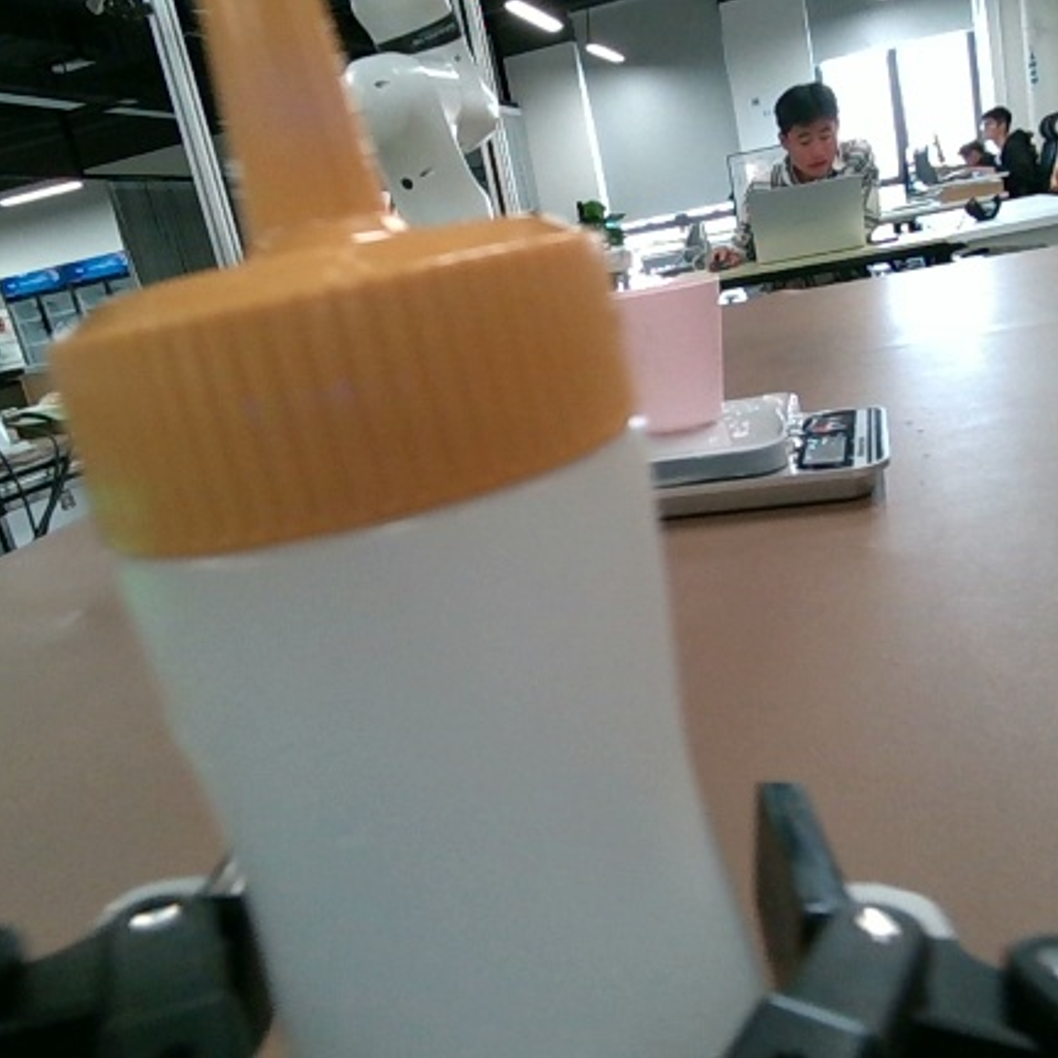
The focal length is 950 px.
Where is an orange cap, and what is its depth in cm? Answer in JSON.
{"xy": [379, 371], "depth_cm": 7.0}
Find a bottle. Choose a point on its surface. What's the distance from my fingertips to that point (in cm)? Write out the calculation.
Where the fingertips would meet: at (549, 818), depth: about 16.4 cm
Bottle: at (369, 482), depth: about 7.0 cm
Forward = object depth - fingertip depth = 7.0 - 16.4 = -9.4 cm
Right of the fingertips: about -0.7 cm
Down from the fingertips: about -5.9 cm
Straight-line distance = sqrt(forward^2 + right^2 + down^2) = sqrt((-9.4)^2 + (-0.7)^2 + (-5.9)^2) = 11.1 cm
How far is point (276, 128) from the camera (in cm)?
8.0
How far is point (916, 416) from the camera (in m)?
0.650
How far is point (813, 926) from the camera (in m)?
0.115
